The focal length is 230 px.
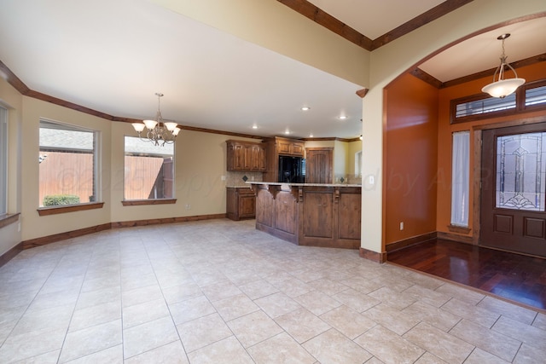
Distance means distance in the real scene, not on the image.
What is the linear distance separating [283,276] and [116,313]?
1694 millimetres

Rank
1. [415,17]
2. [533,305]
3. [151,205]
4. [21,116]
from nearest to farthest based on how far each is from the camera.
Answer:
[533,305] → [415,17] → [21,116] → [151,205]

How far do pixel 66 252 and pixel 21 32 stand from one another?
3.02 metres

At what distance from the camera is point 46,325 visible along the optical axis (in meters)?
1.87

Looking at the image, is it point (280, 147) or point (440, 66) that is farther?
point (280, 147)

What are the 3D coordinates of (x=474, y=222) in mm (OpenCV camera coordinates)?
(3552, 721, 4066)

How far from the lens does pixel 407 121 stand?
12.7 ft

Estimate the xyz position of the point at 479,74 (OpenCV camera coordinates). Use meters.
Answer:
(3.57, -1.85, 3.98)

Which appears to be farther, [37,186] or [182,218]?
[182,218]

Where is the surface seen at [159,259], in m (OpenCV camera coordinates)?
(-1.65, 1.13, 3.37)

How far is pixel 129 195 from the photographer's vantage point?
220 inches

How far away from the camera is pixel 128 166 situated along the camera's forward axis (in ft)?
18.3

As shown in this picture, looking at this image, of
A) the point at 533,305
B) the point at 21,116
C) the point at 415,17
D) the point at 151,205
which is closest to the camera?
the point at 533,305

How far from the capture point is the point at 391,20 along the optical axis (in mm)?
2777

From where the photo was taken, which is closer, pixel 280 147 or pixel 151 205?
pixel 151 205

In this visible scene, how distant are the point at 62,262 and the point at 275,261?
2955mm

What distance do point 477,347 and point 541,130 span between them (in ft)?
12.1

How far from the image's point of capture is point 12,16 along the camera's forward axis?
2045 millimetres

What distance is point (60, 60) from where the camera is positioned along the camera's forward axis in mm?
2781

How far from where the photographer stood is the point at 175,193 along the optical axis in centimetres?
611

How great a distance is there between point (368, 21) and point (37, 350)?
4367 millimetres

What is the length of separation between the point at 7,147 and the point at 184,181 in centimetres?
324

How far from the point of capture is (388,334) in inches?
69.6
